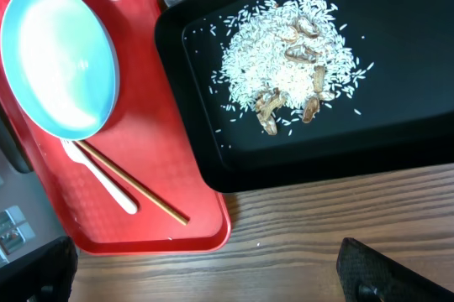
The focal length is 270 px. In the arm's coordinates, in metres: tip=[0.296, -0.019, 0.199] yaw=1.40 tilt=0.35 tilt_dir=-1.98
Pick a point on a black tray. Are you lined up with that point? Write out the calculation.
Black tray: at (414, 130)
Where the gripper would land: (275, 120)
Offset right in the picture ≈ 0.120 m
Offset up in the picture ≈ 0.002 m
Picture right, in the arm's axes = (cos(yaw), sin(yaw)) = (cos(1.40), sin(1.40)) = (0.170, 0.985)
Picture up, in the arm's axes = (-sin(yaw), cos(yaw)) = (-0.985, 0.170)
Move = offset right × picture right + offset up × picture up = 0.120 × (0.170, 0.985) + 0.002 × (-0.985, 0.170) = (0.018, 0.119) m
Target = tip + move = (0.296, -0.019) + (0.018, 0.119) = (0.314, 0.100) m
Distance to move = √(0.018² + 0.119²) = 0.120 m
Lined up (within 0.02 m)? 0.120 ≥ 0.02, so no
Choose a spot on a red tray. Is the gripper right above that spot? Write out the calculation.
Red tray: at (140, 139)
Where the gripper would land: (275, 120)
Offset right in the picture ≈ -0.165 m
Offset up in the picture ≈ -0.041 m
Picture right, in the arm's axes = (cos(yaw), sin(yaw)) = (cos(1.40), sin(1.40)) = (0.170, 0.985)
Picture up, in the arm's axes = (-sin(yaw), cos(yaw)) = (-0.985, 0.170)
Move = offset right × picture right + offset up × picture up = -0.165 × (0.170, 0.985) + (-0.041) × (-0.985, 0.170) = (0.012, -0.169) m
Target = tip + move = (0.296, -0.019) + (0.012, -0.169) = (0.308, -0.188) m
Distance to move = √(0.012² + (-0.169)²) = 0.169 m
Lined up (within 0.02 m)? 0.169 ≥ 0.02, so no
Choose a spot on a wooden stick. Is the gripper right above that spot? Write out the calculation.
Wooden stick: at (81, 143)
Where the gripper would land: (275, 120)
Offset right in the picture ≈ -0.259 m
Offset up in the picture ≈ -0.055 m
Picture right, in the arm's axes = (cos(yaw), sin(yaw)) = (cos(1.40), sin(1.40)) = (0.170, 0.985)
Picture up, in the arm's axes = (-sin(yaw), cos(yaw)) = (-0.985, 0.170)
Move = offset right × picture right + offset up × picture up = -0.259 × (0.170, 0.985) + (-0.055) × (-0.985, 0.170) = (0.010, -0.264) m
Target = tip + move = (0.296, -0.019) + (0.010, -0.264) = (0.306, -0.283) m
Distance to move = √(0.010² + (-0.264)²) = 0.264 m
Lined up (within 0.02 m)? 0.264 ≥ 0.02, so no
